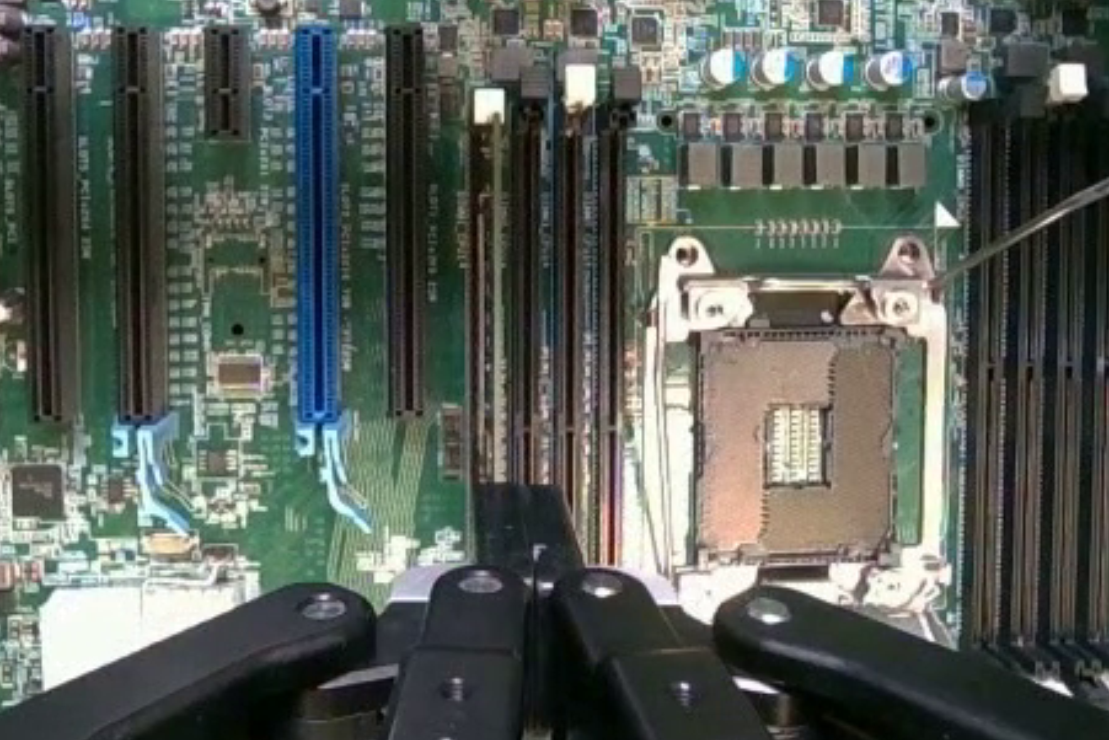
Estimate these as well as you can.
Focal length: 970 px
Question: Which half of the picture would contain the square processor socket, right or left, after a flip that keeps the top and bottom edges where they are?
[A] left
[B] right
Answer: A

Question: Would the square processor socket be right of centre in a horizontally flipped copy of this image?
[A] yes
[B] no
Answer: B

